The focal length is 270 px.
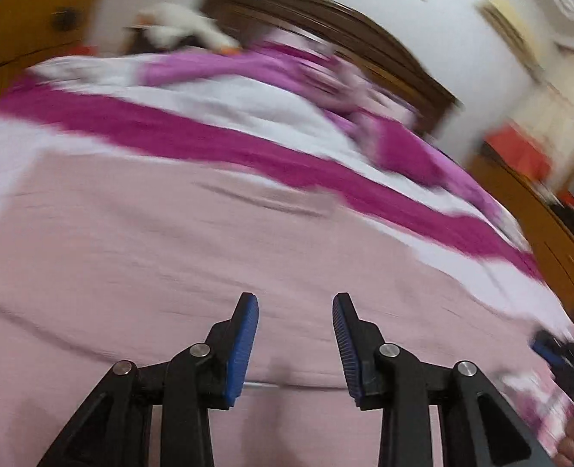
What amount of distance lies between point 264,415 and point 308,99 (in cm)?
64.1

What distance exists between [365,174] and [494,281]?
346mm

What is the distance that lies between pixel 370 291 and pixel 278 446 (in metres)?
0.172

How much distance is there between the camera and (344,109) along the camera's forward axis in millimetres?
668

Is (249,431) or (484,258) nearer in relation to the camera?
(249,431)

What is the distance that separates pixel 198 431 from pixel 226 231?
0.629 ft

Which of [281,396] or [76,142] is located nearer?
[281,396]

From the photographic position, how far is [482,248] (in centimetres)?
46.6

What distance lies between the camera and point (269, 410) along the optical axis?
0.127 metres

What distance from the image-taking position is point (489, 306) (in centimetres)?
32.9

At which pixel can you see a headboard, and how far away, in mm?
(318, 17), 1280 mm

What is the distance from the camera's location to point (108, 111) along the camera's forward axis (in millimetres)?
310

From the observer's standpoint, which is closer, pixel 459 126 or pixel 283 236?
pixel 283 236

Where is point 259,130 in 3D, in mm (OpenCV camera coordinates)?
(-51, -190, 463)

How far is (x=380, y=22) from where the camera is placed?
128.5 cm

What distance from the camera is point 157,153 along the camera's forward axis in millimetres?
289

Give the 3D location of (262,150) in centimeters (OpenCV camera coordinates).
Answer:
(-3.8, -12.8, 39.9)

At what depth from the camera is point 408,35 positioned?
133.0 centimetres
